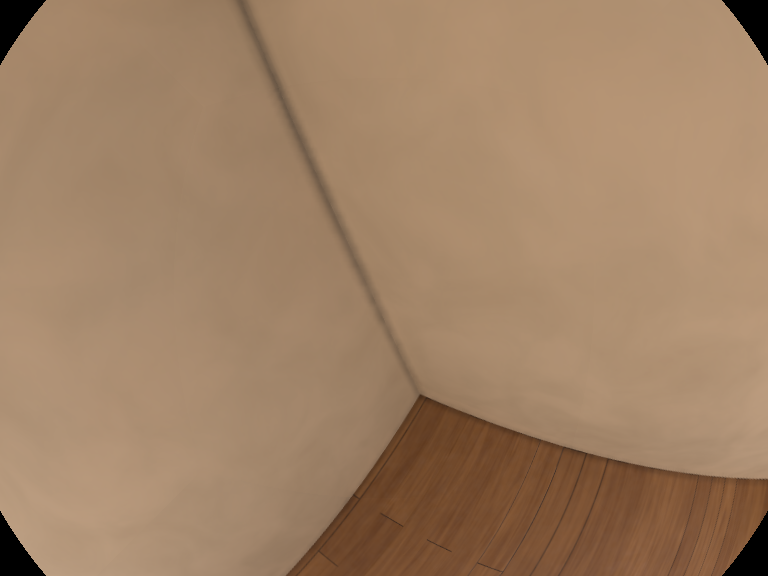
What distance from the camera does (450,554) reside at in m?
0.83

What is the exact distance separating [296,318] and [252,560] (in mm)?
1214

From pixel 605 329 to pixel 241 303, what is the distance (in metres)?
0.88

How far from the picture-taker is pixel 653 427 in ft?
1.76

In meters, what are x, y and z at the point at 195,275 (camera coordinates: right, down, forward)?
(-0.404, -0.027, 0.475)

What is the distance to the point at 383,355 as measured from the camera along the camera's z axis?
3.742 ft

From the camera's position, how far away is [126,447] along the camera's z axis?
0.34m

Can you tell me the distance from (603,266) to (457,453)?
50.37 inches

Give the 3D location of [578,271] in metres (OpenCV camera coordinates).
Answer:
(0.391, -0.033, 0.439)

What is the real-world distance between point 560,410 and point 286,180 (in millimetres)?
1231

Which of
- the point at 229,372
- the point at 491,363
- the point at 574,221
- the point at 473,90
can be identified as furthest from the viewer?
the point at 491,363

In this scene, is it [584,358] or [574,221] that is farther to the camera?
[584,358]

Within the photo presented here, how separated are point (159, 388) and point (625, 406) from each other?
4.412ft

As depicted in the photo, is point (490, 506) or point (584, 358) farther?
point (490, 506)

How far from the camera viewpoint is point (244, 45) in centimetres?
38.3

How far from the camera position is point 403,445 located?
137.2cm

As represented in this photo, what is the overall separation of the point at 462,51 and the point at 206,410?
3.001 ft

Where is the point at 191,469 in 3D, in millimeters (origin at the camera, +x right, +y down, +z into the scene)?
(-533, 503, 483)

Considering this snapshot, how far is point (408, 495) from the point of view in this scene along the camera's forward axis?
114.2 centimetres

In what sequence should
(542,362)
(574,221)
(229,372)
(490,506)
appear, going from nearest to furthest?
(574,221) < (229,372) < (542,362) < (490,506)

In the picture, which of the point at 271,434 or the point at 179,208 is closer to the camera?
the point at 179,208

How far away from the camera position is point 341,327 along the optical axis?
889mm

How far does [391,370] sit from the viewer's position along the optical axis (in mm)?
1227
